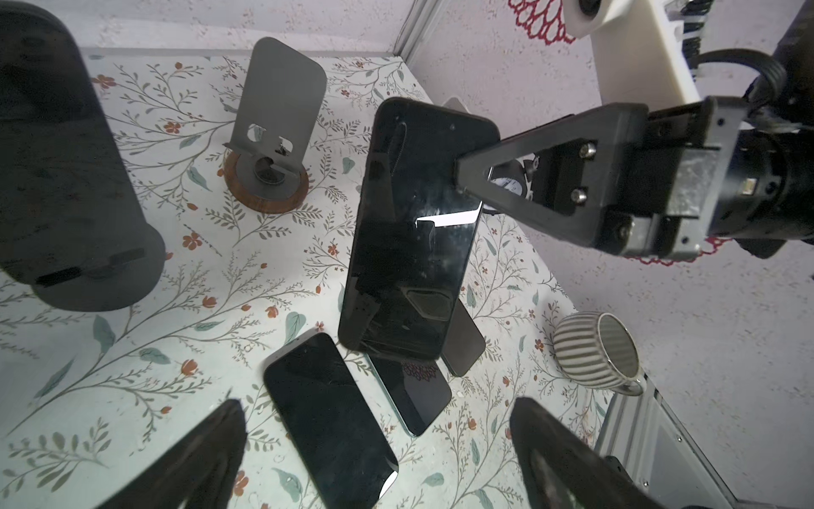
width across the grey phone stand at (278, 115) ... 0.070 metres
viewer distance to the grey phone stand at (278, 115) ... 0.270 metres
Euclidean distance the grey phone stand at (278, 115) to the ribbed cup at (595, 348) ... 0.471 metres
